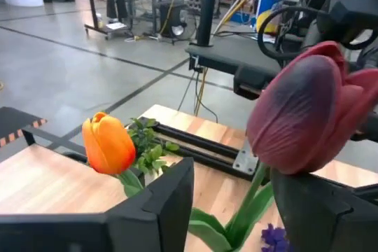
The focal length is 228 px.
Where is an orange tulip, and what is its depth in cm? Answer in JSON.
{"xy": [107, 143], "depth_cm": 15.3}
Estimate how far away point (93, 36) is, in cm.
380.6
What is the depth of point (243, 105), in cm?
243.7
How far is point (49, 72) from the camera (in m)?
2.629
